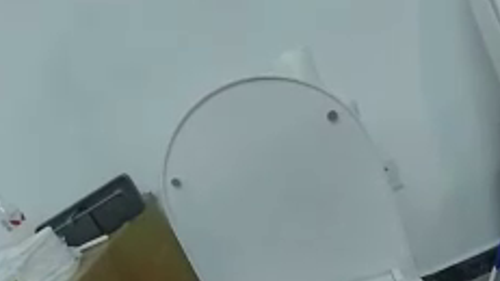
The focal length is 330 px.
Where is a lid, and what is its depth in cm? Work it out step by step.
Position in the image: (278, 193)
Endpoints: (171, 220), (382, 160)
Apparent size = √((382 − 171)² + (220 − 160)²) = 219 px
Actual size ≈ 36.1 cm
Distance = focal length × actual size / apparent size = 330 × 36.1 / 219 = 54.4 cm
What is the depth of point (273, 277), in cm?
55.3
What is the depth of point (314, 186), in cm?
50.6
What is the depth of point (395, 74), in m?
0.736
